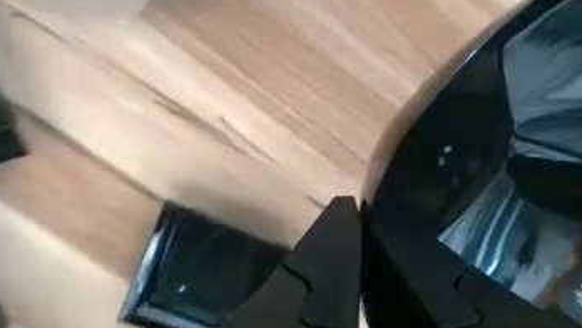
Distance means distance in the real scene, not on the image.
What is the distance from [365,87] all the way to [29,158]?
0.439 ft

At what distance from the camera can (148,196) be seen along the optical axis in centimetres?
22.0

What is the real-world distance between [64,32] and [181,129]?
2.12 inches

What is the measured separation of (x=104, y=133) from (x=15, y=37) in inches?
1.81

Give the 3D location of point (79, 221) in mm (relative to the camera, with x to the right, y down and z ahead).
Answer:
(-86, 23, 227)

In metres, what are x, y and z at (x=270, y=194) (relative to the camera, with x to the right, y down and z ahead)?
(-0.008, 0.012, 0.216)

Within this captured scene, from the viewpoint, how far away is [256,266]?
22.0 centimetres

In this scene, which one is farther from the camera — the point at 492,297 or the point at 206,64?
the point at 206,64

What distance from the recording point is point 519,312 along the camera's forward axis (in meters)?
0.062

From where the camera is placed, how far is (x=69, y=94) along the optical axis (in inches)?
8.02

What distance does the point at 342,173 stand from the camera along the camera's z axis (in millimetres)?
209

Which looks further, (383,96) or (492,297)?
(383,96)

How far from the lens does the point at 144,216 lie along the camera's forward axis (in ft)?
0.734

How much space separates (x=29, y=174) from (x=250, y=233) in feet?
0.297

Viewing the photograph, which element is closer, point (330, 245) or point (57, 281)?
point (330, 245)

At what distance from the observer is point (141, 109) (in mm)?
204

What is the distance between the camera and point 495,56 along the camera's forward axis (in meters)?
0.117

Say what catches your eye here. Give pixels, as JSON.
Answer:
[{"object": "pointed-corner plate", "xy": [522, 141]}]
